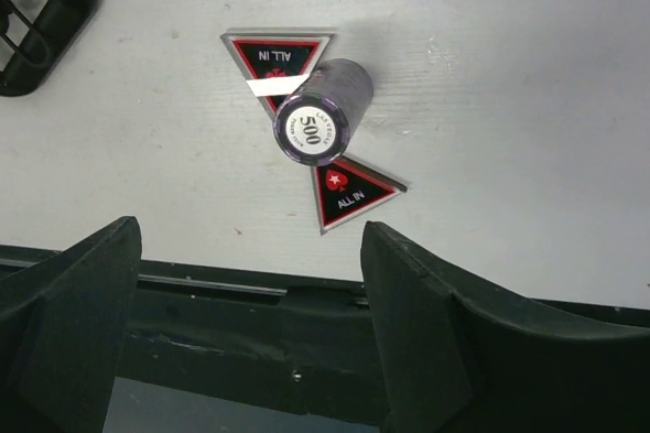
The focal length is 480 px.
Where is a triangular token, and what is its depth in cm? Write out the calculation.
Location: (273, 52)
Endpoints: (231, 54), (321, 54)
Size in the image = 321 - 231 = 90 px
Real size ≈ 5.7 cm
Distance = focal length * real size / size in the image = 480 * 5.7 / 90 = 30.4 cm
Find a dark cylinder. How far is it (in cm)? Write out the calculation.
Location: (318, 116)
Endpoints: (299, 87), (350, 136)
Size in the image = sqrt((350 - 299)^2 + (136 - 87)^2) = 71 px
Real size ≈ 3.5 cm
Distance = focal length * real size / size in the image = 480 * 3.5 / 71 = 23.7 cm
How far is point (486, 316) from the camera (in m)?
0.073
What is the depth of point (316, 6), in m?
0.278
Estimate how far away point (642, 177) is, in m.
0.258
